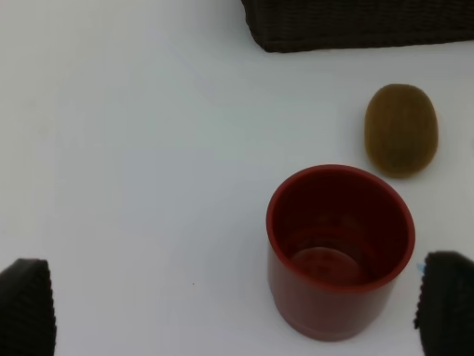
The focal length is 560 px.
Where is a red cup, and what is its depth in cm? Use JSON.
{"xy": [340, 227], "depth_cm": 38.9}
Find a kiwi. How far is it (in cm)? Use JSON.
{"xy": [399, 122], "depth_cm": 44.3}
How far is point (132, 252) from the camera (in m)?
0.419
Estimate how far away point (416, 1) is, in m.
0.491
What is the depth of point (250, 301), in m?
0.392
